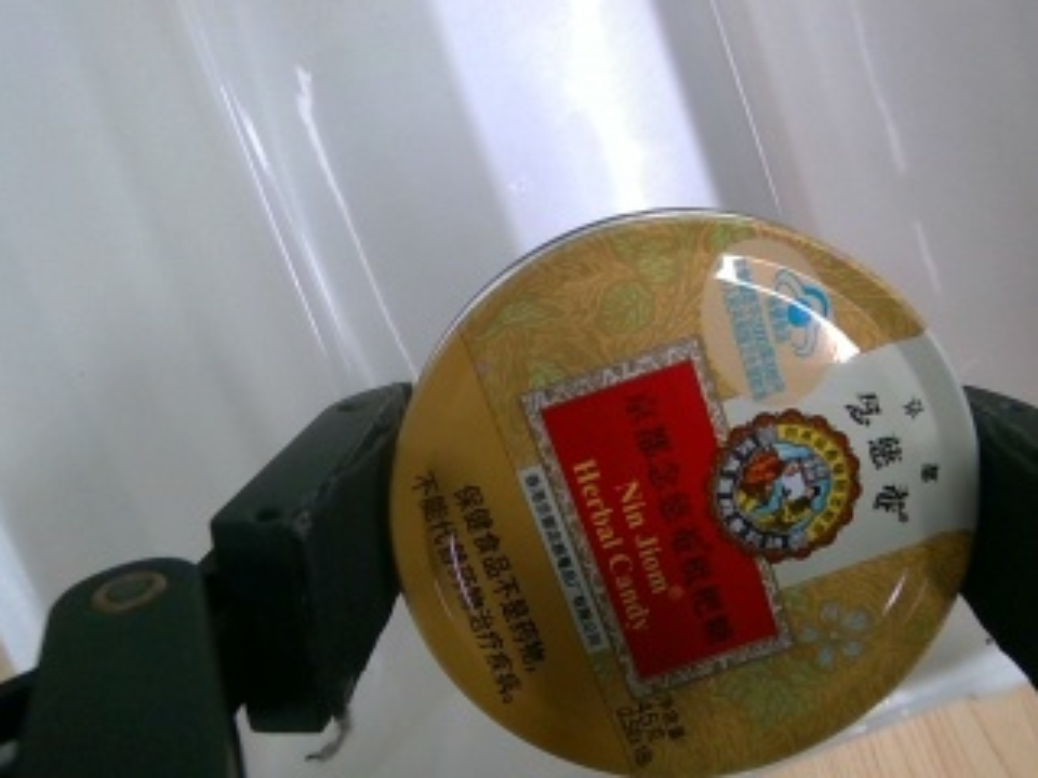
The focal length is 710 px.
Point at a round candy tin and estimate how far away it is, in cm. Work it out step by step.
Position in the image: (686, 487)
Endpoints: (394, 492), (974, 492)
Size in pixels = 974 - 394 = 580 px
True size ≈ 6.6 cm
Distance from the camera = focal length · true size / size in pixels = 710 · 6.6 / 580 = 8.1 cm
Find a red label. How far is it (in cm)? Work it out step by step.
Position in the image: (634, 436)
Endpoints: (616, 387), (712, 656)
Size in pixels = √((712 - 616)² + (656 - 387)²) = 286 px
True size ≈ 3.4 cm
Distance from the camera = focal length · true size / size in pixels = 710 · 3.4 / 286 = 8.4 cm
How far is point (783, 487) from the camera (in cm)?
7.9
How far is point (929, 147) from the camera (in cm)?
22.2
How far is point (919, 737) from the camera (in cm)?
24.4
